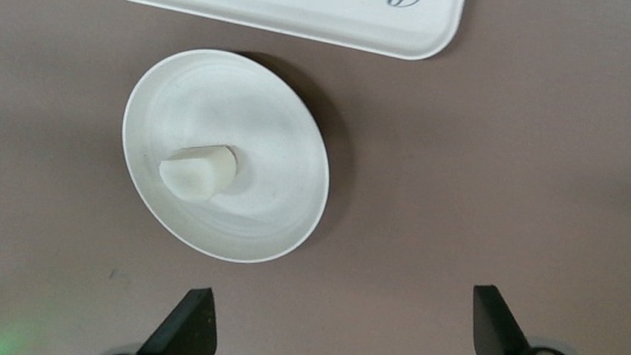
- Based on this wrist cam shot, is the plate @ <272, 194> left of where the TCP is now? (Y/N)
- Y
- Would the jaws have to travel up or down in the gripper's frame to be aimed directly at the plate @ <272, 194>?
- down
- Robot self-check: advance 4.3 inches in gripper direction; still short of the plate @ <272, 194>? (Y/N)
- Y
